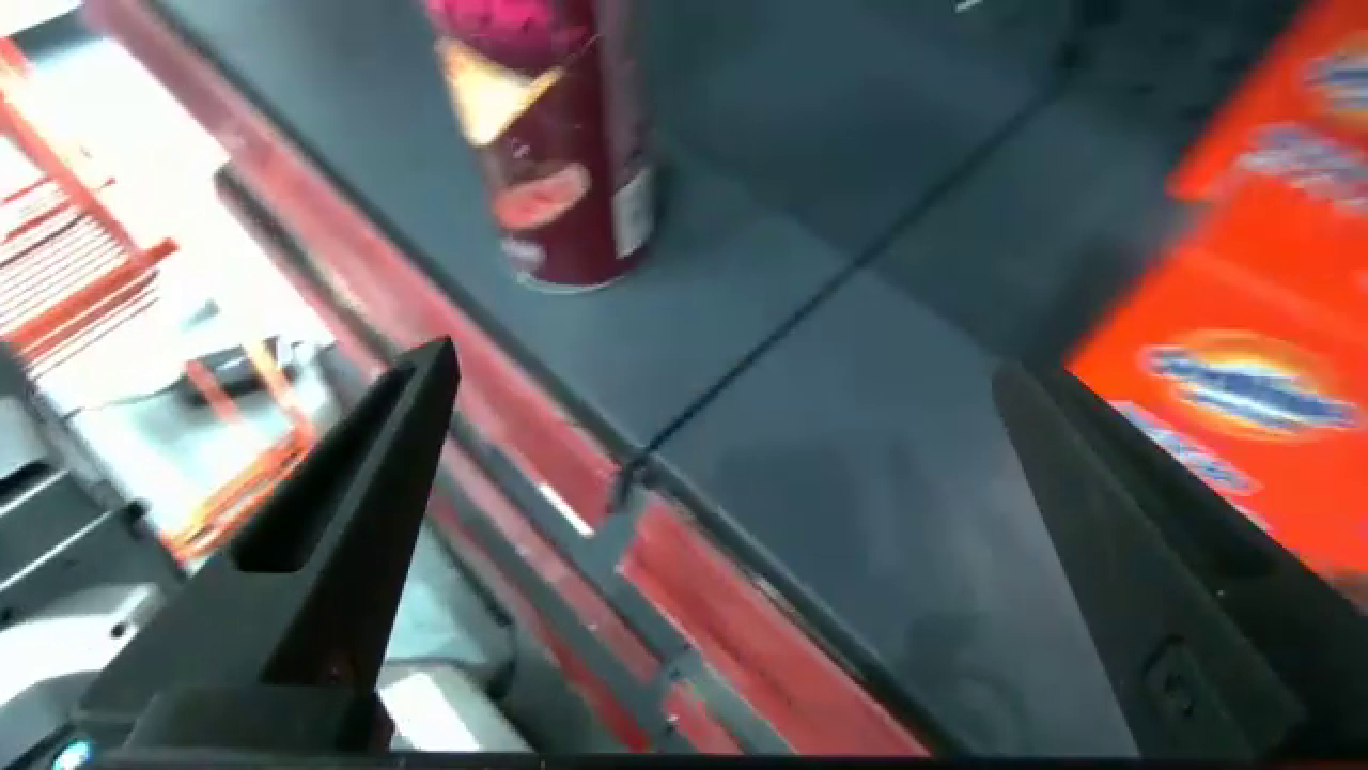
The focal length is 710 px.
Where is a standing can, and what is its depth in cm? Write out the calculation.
Position in the image: (546, 140)
Edges: (477, 149), (646, 122)
Apparent span = √((646 - 477)² + (149 - 122)²) = 171 px
Real span ≈ 5.8 cm
Depth = focal length · real span / apparent span = 710 · 5.8 / 171 = 24.1 cm
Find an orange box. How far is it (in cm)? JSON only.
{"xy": [1262, 364], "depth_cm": 17.3}
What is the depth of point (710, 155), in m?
0.334
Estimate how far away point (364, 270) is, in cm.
32.3
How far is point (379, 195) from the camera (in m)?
0.320
